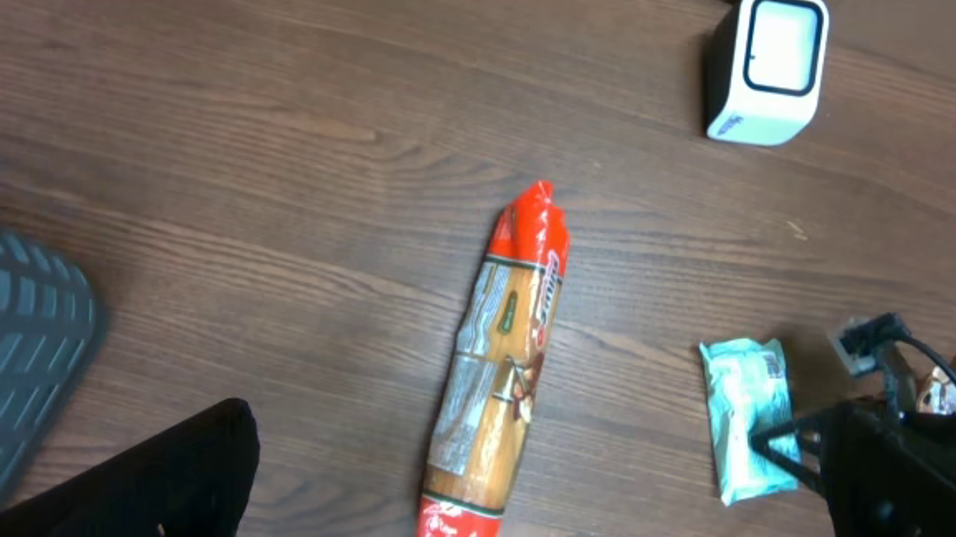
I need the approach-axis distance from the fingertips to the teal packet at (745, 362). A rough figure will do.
About 298 millimeters.
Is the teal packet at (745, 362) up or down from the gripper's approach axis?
Down.
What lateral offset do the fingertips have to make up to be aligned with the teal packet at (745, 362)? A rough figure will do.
Right: 183 millimeters.
